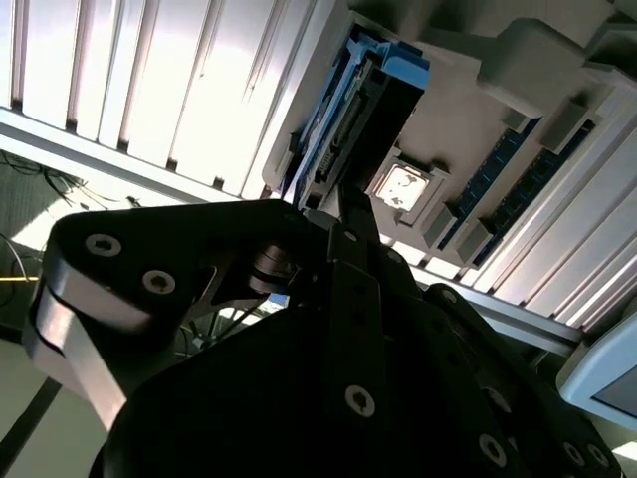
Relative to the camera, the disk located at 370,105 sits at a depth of 0.146 m.
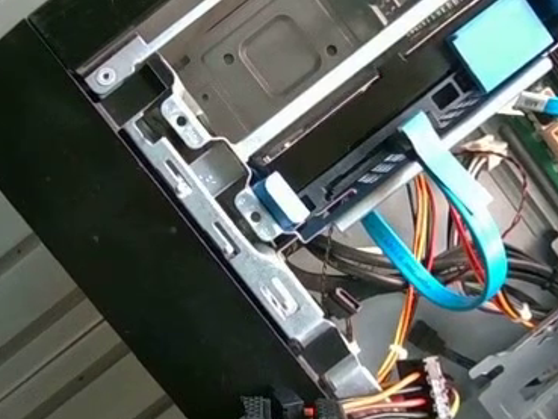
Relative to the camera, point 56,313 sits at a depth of 0.337 m.
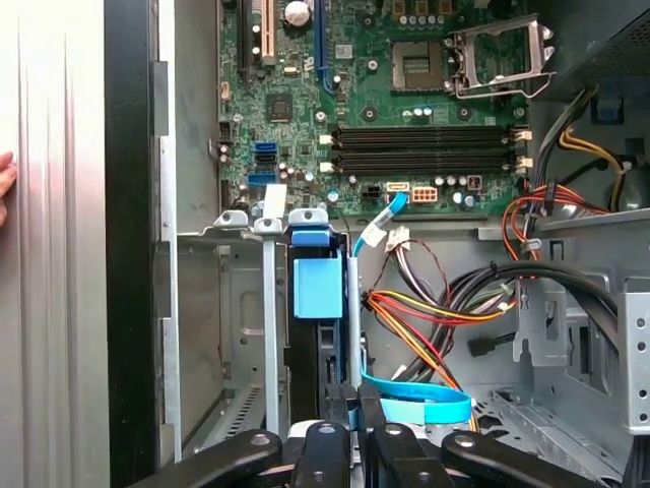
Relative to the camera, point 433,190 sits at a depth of 0.306 m.
